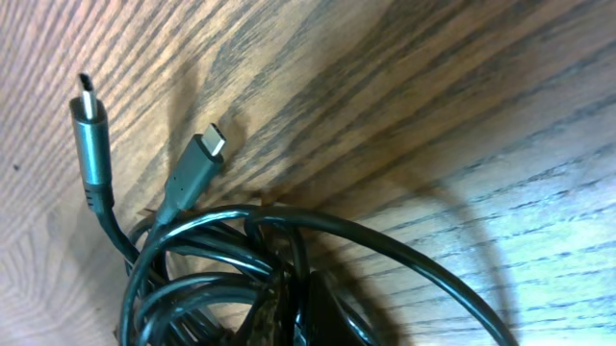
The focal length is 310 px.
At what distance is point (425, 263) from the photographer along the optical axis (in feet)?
0.265

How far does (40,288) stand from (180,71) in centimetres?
26.4

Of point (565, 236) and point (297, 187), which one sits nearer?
point (565, 236)

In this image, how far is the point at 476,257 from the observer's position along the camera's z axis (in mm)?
90

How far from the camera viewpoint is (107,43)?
11.0 cm

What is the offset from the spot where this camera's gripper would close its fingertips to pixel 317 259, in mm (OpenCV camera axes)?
(5, -3, 20)

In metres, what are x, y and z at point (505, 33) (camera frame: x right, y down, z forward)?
(0.042, -0.029, 0.065)

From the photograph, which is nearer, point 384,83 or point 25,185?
point 384,83

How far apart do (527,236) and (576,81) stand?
1.59 inches

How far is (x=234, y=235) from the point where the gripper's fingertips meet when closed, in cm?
3.0

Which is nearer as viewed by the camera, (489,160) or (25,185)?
(489,160)

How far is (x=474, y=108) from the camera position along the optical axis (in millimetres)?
74

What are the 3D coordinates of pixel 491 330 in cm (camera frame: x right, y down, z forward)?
(5.2, 4.4, 8.6)

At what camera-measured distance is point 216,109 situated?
10.3 cm

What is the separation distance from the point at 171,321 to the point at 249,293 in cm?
4.4

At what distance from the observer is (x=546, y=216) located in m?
0.078

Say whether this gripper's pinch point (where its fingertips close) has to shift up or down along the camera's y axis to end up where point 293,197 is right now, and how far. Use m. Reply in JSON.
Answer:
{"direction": "up", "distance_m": 0.026}

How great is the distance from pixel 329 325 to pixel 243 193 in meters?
0.064

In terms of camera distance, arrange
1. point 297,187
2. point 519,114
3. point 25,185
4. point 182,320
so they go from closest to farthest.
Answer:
point 519,114, point 297,187, point 182,320, point 25,185

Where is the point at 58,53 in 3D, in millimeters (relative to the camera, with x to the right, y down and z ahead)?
(-98, -47, 122)

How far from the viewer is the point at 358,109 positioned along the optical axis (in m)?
0.085

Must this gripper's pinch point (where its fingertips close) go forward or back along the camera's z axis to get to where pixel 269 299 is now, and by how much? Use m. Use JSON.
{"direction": "back", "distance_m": 0.023}

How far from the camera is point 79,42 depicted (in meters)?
0.115

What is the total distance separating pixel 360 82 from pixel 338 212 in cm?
4.2

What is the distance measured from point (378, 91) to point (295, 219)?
0.138 ft

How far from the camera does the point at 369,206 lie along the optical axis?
0.317 feet

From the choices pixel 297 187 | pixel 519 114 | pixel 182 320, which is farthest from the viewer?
pixel 182 320
